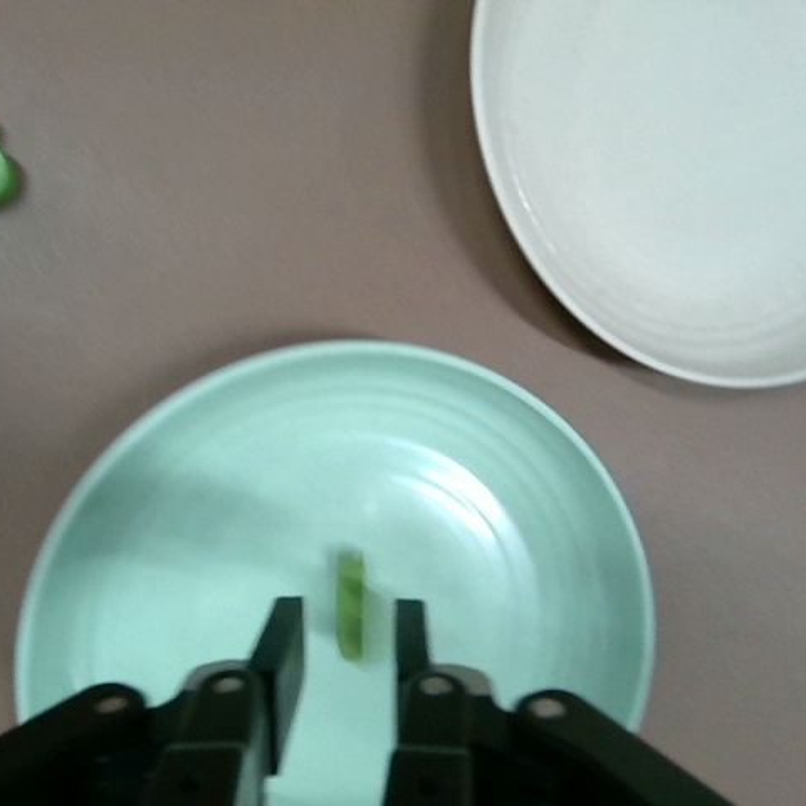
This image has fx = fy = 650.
> 4.6 inches forward along the gripper axis — would that still leave it short of the thin green letter at column 348, row 601? Return a boolean.
False
> In gripper-forward terms, how far away is the green plate at column 182, row 487 from the tips in inches?
1.7 inches
> To center the gripper on the green plate at column 182, row 487, go left or right?
Left
> Teleop check: in the wrist view, should I jog up or down to line up with the green plate at column 182, row 487, and how far in inches?
Up 1.3 inches
